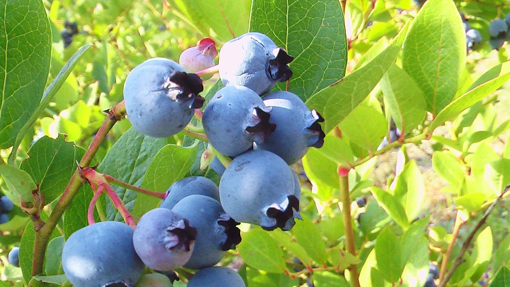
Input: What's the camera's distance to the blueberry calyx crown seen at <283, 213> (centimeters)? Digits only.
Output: 11.6
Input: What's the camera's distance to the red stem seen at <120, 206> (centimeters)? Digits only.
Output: 12.7
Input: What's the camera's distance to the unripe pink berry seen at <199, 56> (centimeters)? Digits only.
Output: 14.2
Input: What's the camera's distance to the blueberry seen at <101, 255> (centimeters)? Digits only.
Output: 11.7
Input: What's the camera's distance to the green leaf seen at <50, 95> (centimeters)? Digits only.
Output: 14.3
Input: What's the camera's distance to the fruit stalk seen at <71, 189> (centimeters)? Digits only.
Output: 13.7
